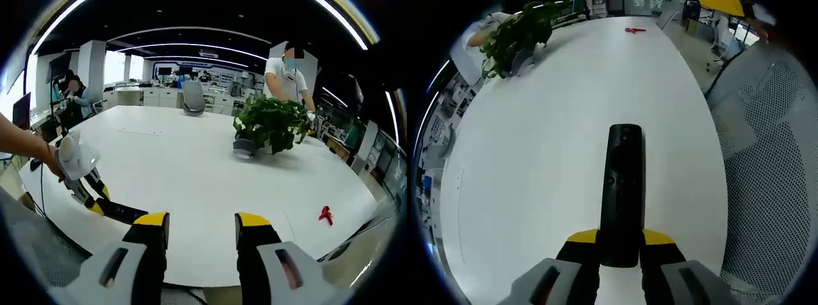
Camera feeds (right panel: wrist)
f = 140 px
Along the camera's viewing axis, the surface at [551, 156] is 15.7 cm out.
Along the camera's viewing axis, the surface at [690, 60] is 154.5 cm out.
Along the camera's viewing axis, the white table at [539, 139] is 16.8 cm out.
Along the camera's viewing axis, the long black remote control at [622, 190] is 11.6 cm out.
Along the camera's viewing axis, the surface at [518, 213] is 13.1 cm out.
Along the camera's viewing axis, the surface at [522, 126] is 18.3 cm out.
